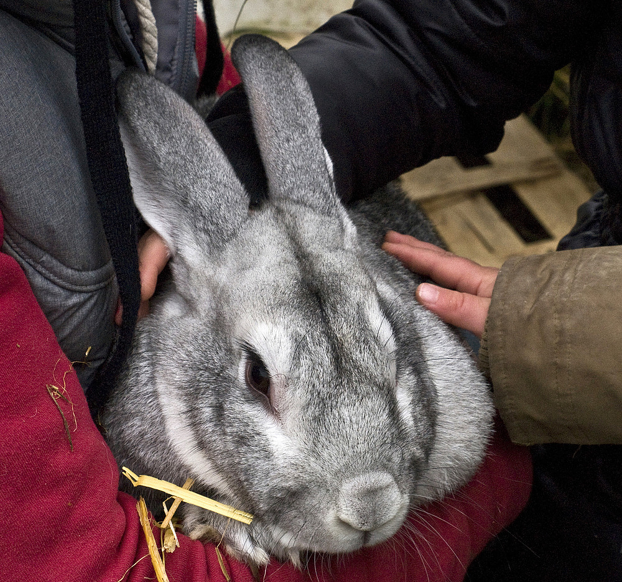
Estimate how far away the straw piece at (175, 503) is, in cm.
70.2
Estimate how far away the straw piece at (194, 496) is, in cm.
70.4
